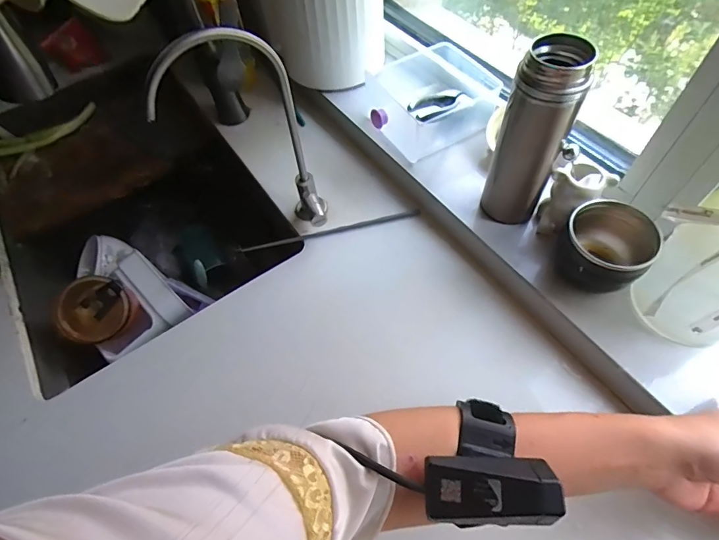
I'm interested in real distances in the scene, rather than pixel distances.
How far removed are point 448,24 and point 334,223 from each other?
62.3cm

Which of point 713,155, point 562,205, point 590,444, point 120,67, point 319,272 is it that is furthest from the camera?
point 120,67

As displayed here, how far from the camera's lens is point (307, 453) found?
0.756 feet

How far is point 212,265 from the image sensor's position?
0.718 metres

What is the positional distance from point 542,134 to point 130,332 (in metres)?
0.566

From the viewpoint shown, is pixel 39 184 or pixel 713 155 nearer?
pixel 713 155

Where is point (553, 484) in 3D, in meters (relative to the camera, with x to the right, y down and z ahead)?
(0.101, 0.111, 0.214)

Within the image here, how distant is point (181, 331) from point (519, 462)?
1.293 ft

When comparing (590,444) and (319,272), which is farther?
(319,272)

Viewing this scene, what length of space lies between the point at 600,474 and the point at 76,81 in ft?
3.059

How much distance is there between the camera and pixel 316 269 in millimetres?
523

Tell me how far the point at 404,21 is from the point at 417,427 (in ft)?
2.150

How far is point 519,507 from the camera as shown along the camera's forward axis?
21.5 cm

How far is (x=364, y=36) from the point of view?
60.0 cm

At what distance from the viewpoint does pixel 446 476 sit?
0.227 m

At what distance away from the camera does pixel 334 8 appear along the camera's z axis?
548 millimetres

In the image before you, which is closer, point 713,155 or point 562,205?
point 713,155

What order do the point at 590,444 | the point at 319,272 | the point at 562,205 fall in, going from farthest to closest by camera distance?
the point at 319,272 > the point at 562,205 > the point at 590,444

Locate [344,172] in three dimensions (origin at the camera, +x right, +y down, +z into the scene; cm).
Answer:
(-2.3, -14.9, 63.4)

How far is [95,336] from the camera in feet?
1.714

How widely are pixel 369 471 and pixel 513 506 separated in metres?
0.079

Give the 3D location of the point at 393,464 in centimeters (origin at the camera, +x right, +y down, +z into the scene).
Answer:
(2.0, 11.6, 24.6)

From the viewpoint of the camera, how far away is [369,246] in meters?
0.534
